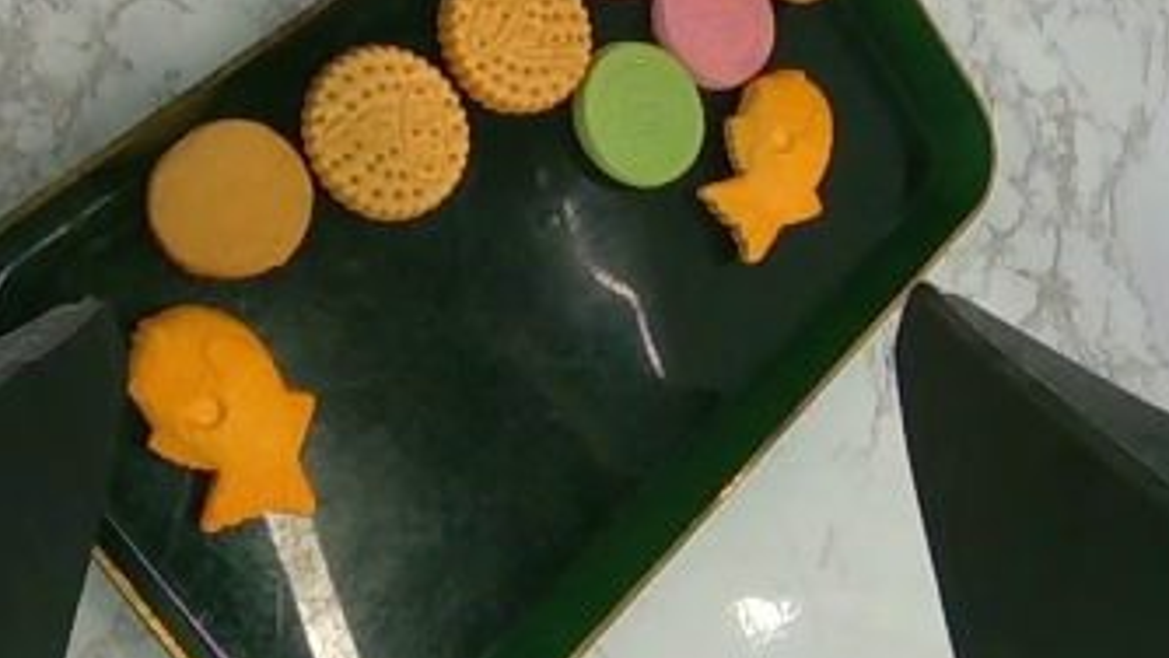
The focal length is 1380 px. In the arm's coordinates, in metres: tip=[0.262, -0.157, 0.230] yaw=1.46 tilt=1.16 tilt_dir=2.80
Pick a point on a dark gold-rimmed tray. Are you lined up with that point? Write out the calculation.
Dark gold-rimmed tray: pixel (547, 365)
Spot straight below the gripper: (108, 417)
Offset right in the image ≈ 0.123 m
Offset up in the image ≈ 0.017 m
Image right, in the arm's axes = (cos(yaw), sin(yaw)) = (cos(1.46), sin(1.46)) = (0.111, 0.994)
Image up, in the arm's axes = (-sin(yaw), cos(yaw)) = (-0.994, 0.111)
Move = offset right × image right + offset up × image up = 0.123 × (0.111, 0.994) + 0.017 × (-0.994, 0.111) = (-0.003, 0.124) m
Target = tip + move = (0.262, -0.157) + (-0.003, 0.124) = (0.259, -0.033) m
Length of the move = √((-0.003)² + 0.124²) = 0.124 m
Lined up (within 0.02 m)? 0.124 ≥ 0.02, so no
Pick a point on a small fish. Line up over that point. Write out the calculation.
Small fish: pixel (211, 397)
Spot straight below the gripper: (108, 417)
Offset right in the image ≈ 0.021 m
Offset up in the image ≈ 0.004 m
Image right, in the arm's axes = (cos(yaw), sin(yaw)) = (cos(1.46), sin(1.46)) = (0.111, 0.994)
Image up, in the arm's axes = (-sin(yaw), cos(yaw)) = (-0.994, 0.111)
Move = offset right × image right + offset up × image up = 0.021 × (0.111, 0.994) + 0.004 × (-0.994, 0.111) = (-0.002, 0.021) m
Target = tip + move = (0.262, -0.157) + (-0.002, 0.021) = (0.260, -0.136) m
Length of the move = √((-0.002)² + 0.021²) = 0.021 m
Lined up before the move (within 0.02 m)? 0.021 ≥ 0.02, so no
